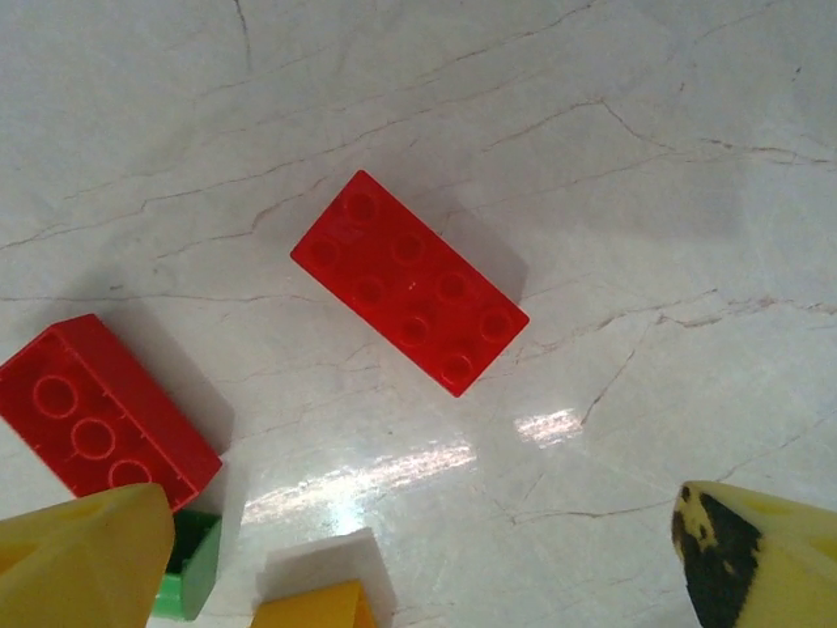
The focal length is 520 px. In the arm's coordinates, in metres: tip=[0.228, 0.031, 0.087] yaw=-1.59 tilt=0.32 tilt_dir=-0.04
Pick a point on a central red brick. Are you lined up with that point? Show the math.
Central red brick: at (409, 281)
Where the gripper would land: (417, 390)
Gap right in the picture ≈ -0.002 m
Gap up in the picture ≈ 0.037 m
Picture right, in the arm's axes = (cos(yaw), sin(yaw)) = (cos(-1.59), sin(-1.59)) = (-0.019, -1.000)
Picture up, in the arm's axes = (-sin(yaw), cos(yaw)) = (1.000, -0.019)
Move = gap right * picture right + gap up * picture up = -0.002 * (-0.019, -1.000) + 0.037 * (1.000, -0.019) = (0.037, 0.001) m
Target = tip + move = (0.228, 0.031) + (0.037, 0.001) = (0.265, 0.032) m
Distance to move = sqrt(0.037^2 + 0.001^2) = 0.037 m
Lined up (within 0.02 m)? 0.037 >= 0.02, so no
